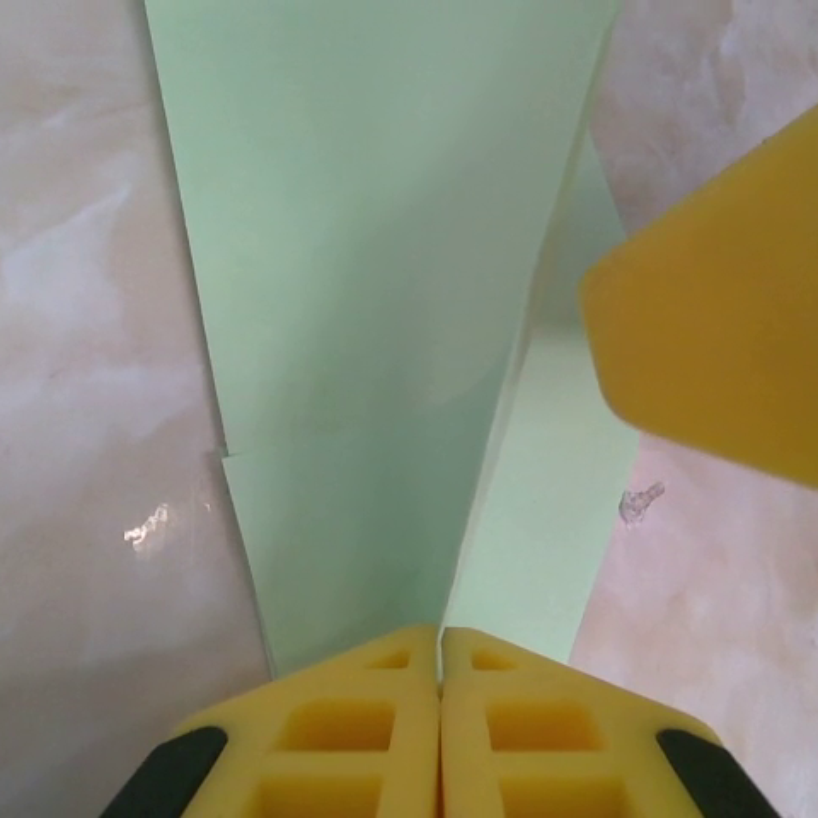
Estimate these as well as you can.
[INFO] TCP approach offset of the paper at <374, 149>: 5.8 centimetres
[INFO] offset from gripper axis to the paper at <374, 149>: 1.2 centimetres left / 6.2 centimetres up
